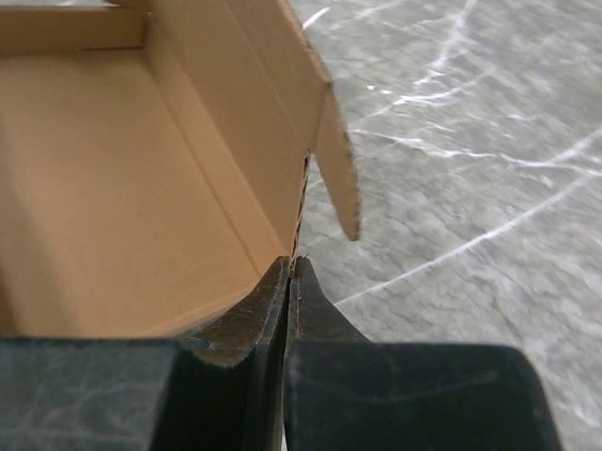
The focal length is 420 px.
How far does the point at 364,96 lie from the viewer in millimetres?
289

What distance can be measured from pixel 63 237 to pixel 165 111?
0.107m

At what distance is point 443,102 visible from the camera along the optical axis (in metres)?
0.288

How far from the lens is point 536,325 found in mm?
246

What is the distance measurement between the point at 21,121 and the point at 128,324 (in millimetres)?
139

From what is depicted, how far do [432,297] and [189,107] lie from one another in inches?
7.50

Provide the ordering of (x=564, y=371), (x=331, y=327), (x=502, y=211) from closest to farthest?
1. (x=331, y=327)
2. (x=564, y=371)
3. (x=502, y=211)

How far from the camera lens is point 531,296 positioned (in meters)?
0.251

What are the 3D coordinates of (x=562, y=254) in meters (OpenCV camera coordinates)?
(0.162, 0.018, 0.258)

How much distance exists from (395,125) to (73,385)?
275mm

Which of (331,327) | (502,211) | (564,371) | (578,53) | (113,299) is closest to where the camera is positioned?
(331,327)

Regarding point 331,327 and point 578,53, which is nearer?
point 331,327

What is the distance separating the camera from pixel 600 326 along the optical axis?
0.246 m

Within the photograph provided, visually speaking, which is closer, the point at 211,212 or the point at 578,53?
the point at 211,212

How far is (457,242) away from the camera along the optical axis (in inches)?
10.22

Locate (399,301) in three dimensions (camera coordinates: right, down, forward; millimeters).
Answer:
(57, 45, 249)

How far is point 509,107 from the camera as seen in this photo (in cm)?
28.8

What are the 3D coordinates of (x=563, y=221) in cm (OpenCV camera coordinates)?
(16.7, -0.3, 26.5)

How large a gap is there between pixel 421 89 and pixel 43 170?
0.244m

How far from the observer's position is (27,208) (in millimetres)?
225

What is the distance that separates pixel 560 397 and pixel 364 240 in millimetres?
140

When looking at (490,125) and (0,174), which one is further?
(490,125)

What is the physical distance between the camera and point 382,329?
0.800 feet
